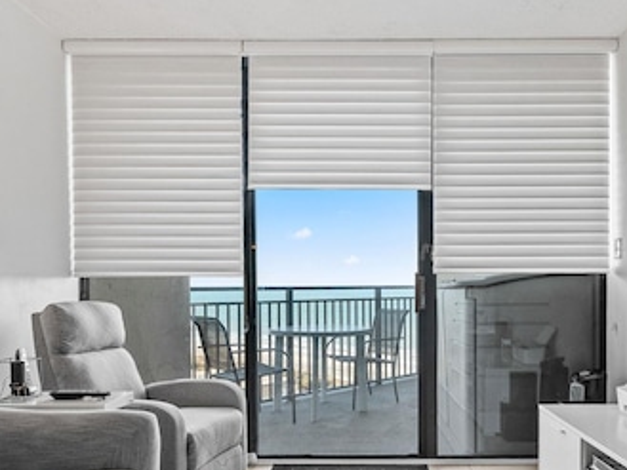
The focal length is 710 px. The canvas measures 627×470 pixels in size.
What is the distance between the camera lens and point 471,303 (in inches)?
172

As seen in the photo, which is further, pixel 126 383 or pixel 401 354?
pixel 401 354

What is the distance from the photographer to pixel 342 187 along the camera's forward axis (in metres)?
4.23

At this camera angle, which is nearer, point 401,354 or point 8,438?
point 8,438

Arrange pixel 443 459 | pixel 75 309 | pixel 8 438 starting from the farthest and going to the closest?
pixel 443 459 → pixel 75 309 → pixel 8 438

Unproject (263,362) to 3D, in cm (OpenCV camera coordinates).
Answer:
(-30, 80, 438)

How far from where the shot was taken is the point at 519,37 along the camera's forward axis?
4.15 meters

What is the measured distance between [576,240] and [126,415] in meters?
2.87

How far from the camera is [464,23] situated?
3955 millimetres

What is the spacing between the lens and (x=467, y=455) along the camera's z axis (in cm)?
426

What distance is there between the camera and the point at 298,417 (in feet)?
14.6

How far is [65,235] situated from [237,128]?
1.19m

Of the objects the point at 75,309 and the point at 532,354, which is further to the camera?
the point at 532,354

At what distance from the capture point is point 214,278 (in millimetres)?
4359

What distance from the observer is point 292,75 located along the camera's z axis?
430cm

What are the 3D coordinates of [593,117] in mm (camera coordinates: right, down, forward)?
(1659, -693, 4193)

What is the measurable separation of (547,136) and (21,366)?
309 cm

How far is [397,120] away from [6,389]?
2.56 m

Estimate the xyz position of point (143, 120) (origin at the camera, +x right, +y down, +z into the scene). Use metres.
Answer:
(-1.00, -0.67, 4.35)

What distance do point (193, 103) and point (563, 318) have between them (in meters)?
2.59

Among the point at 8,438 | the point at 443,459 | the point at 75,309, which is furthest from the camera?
the point at 443,459

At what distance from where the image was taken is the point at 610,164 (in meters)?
4.17

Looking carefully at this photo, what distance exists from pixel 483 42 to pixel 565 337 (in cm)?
184
